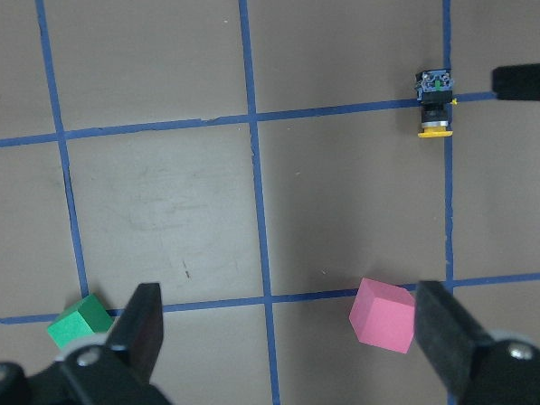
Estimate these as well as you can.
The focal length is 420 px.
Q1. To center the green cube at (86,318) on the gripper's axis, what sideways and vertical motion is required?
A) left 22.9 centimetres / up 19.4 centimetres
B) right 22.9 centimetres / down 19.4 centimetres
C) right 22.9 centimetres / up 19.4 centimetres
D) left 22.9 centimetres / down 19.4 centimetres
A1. D

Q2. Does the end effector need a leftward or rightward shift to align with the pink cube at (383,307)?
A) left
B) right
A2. B

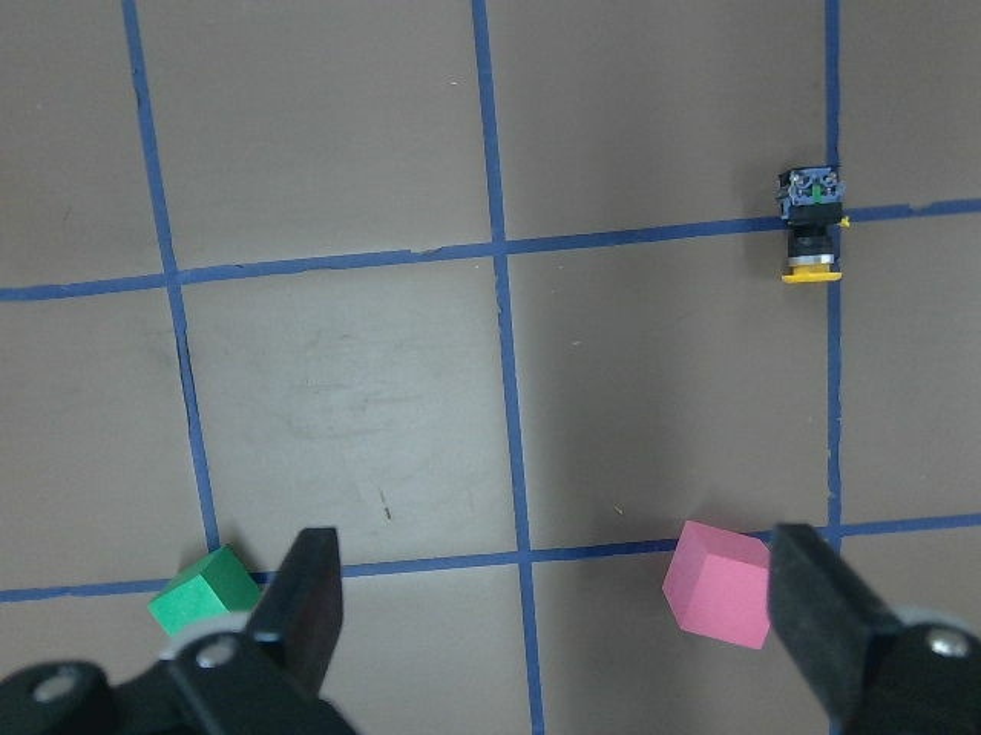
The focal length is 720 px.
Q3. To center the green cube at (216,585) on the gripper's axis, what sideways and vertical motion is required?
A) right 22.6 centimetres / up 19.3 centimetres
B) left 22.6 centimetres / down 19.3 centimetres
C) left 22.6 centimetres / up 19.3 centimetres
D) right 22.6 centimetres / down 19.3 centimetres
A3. B

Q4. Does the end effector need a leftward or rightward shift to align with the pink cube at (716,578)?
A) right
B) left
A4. A

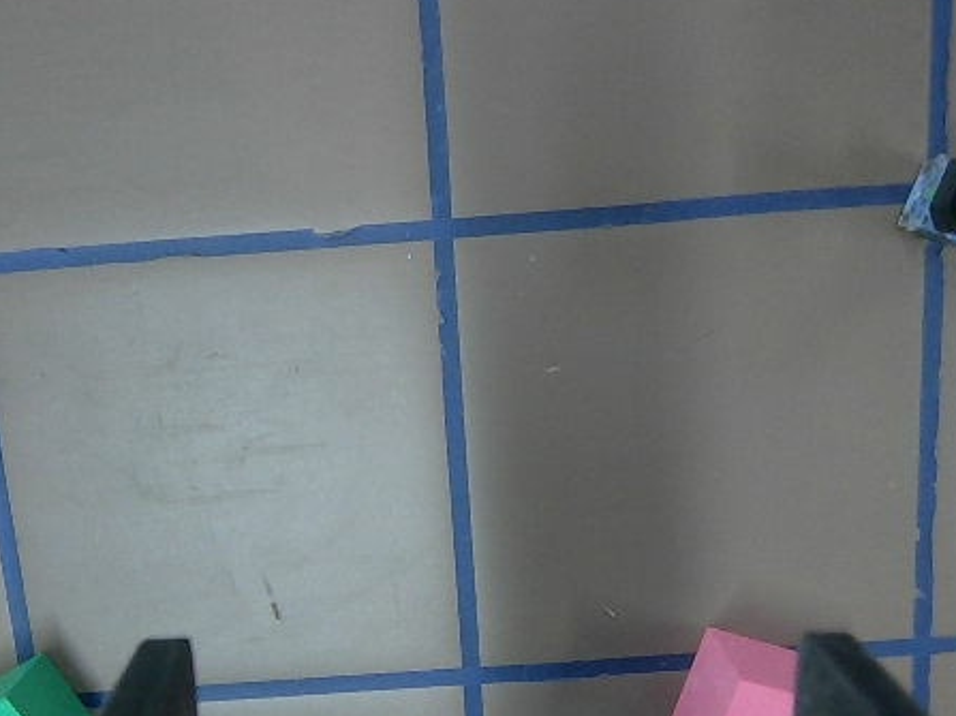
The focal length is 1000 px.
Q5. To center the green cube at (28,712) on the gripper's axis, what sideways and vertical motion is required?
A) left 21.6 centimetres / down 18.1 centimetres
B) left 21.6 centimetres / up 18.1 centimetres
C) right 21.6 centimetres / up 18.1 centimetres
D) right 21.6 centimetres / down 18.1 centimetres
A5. A

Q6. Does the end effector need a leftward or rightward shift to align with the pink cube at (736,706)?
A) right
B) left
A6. A

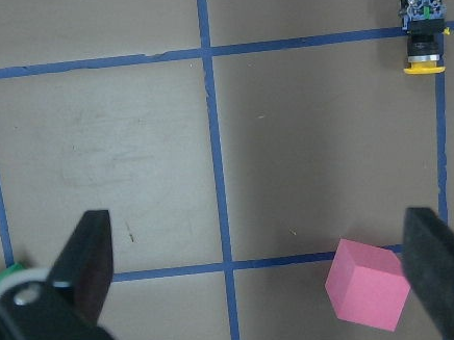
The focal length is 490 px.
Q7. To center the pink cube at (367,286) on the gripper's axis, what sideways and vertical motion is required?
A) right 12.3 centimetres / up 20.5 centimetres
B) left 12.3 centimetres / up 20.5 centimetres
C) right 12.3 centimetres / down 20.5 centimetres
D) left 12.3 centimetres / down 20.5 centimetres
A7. C

